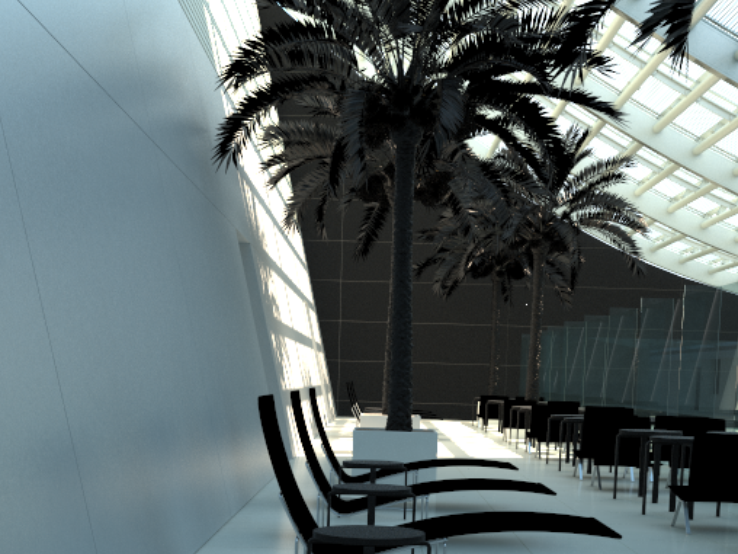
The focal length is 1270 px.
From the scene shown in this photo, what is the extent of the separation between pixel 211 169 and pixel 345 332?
963 inches

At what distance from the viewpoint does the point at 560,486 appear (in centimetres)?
1546

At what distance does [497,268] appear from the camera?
36.8 meters

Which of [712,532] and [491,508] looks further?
[491,508]

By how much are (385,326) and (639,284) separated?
315 inches

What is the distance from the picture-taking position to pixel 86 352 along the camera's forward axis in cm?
682

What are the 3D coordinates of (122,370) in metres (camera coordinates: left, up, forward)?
(1.49, -0.56, 7.68)

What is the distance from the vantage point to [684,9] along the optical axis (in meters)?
8.89

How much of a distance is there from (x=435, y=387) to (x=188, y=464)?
101ft

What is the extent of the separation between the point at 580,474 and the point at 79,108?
10236 mm

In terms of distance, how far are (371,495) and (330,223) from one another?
32.1 metres

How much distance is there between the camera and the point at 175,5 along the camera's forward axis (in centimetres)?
1564

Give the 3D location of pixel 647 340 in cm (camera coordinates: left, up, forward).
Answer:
(-445, -102, 2051)

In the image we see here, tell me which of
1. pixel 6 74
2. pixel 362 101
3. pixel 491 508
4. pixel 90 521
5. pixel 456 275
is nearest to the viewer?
pixel 90 521

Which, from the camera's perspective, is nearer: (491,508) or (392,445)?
(491,508)

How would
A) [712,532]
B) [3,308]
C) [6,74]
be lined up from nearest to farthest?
1. [3,308]
2. [6,74]
3. [712,532]

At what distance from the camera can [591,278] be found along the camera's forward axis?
40.2 m

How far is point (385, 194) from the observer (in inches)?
866

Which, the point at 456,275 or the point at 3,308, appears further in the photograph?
the point at 456,275

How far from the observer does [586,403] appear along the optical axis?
2609 centimetres

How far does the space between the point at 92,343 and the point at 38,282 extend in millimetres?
923

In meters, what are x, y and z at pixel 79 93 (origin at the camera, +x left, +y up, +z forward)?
(1.81, 1.11, 8.32)

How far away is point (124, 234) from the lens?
879 cm
